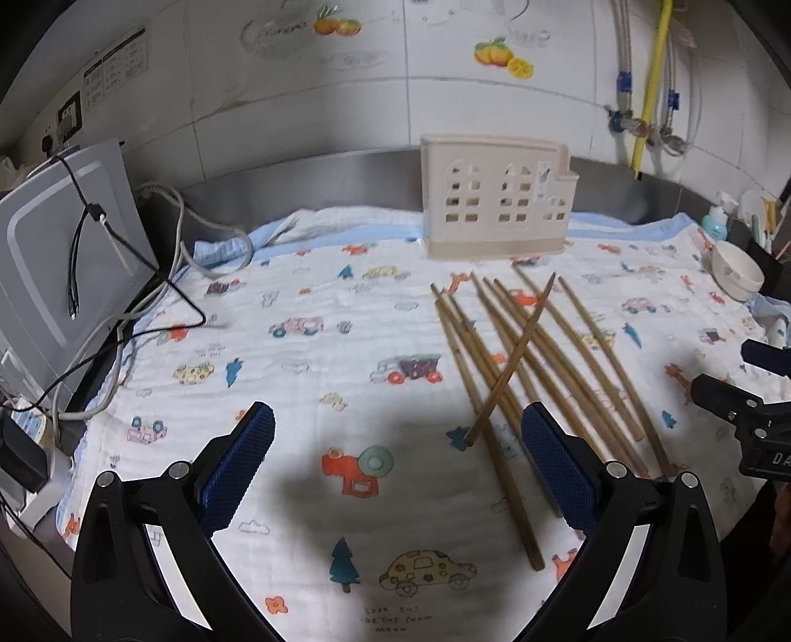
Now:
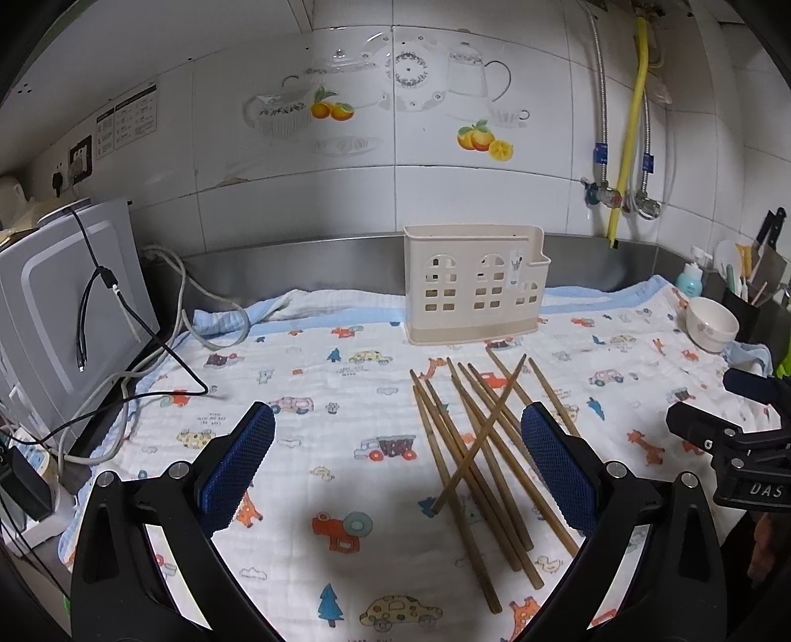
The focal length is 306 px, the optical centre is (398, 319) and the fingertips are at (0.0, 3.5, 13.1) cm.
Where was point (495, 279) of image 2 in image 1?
[521, 190]
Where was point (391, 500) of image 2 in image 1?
[414, 431]
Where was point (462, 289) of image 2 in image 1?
[486, 198]
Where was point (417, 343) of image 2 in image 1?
[436, 259]
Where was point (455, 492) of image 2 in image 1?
[489, 421]
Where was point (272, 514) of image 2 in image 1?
[276, 453]
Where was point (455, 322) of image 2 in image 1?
[478, 236]
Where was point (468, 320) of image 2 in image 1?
[492, 235]
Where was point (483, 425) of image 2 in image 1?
[516, 345]
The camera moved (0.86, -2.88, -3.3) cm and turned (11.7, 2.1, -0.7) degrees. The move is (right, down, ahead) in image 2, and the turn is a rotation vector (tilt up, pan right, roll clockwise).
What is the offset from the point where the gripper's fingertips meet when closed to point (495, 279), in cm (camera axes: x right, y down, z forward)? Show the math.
In image 1: (521, 190)
Lens distortion: too large to triangulate
Estimated depth ≈ 35.7 cm
Right of the camera ≈ 11.8 cm
Down from the camera ≈ -4.9 cm
From the fingertips = (right, down, depth) - fingertips = (11.8, -4.9, 35.7) - (0.0, 3.5, 13.1) = (11.8, -8.4, 22.6) cm
If I closed now, would that point be between the fingertips? no
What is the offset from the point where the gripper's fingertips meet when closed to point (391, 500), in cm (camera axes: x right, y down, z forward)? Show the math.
In image 1: (414, 431)
Lens distortion: too large to triangulate
Estimated depth ≈ 20.4 cm
Right of the camera ≈ -0.6 cm
Down from the camera ≈ 13.8 cm
From the fingertips = (right, down, depth) - fingertips = (-0.6, 13.8, 20.4) - (0.0, 3.5, 13.1) = (-0.6, 10.3, 7.3) cm
If I closed now, would that point be between the fingertips? no
